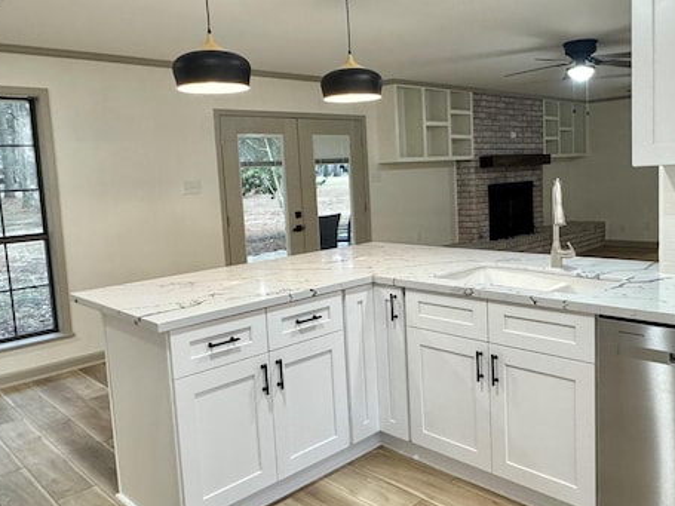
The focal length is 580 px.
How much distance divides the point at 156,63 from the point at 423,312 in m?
3.42

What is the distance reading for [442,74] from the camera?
20.1 ft

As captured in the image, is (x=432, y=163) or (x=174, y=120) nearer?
(x=174, y=120)

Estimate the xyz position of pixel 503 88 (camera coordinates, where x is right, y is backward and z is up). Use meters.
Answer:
(2.18, -7.35, 2.16)

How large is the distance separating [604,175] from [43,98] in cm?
808

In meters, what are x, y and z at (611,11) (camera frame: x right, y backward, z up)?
(1.89, -3.78, 1.66)

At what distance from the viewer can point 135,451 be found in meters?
2.48

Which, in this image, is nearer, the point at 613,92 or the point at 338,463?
the point at 338,463

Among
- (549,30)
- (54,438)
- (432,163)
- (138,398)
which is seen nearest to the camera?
(138,398)

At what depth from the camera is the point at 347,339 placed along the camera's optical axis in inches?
106

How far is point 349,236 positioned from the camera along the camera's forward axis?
6400mm

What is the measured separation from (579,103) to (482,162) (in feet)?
9.68

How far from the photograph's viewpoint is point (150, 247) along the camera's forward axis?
4891mm

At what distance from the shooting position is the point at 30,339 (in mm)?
4479

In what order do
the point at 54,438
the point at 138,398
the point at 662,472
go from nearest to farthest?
1. the point at 662,472
2. the point at 138,398
3. the point at 54,438

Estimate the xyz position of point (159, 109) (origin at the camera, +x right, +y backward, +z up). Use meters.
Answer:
(-1.46, -4.86, 1.19)

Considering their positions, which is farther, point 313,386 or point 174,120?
point 174,120

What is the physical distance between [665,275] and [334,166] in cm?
429

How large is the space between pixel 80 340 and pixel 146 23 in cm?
244

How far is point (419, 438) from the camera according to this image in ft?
8.78

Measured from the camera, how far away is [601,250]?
8.66 m

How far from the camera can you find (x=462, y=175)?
24.0 feet

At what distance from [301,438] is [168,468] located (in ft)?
1.83
